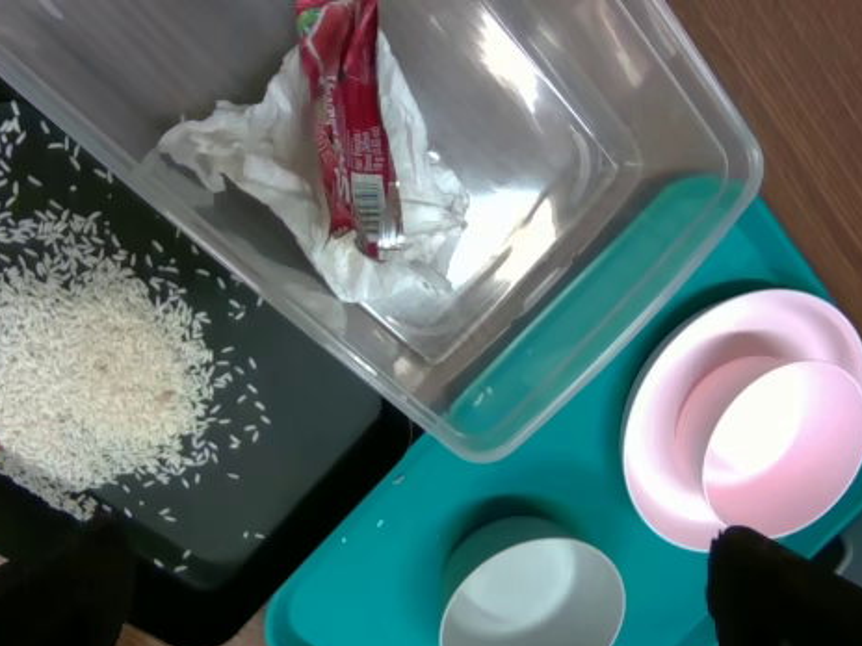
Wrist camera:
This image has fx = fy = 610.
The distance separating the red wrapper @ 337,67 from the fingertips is 0.23 m.
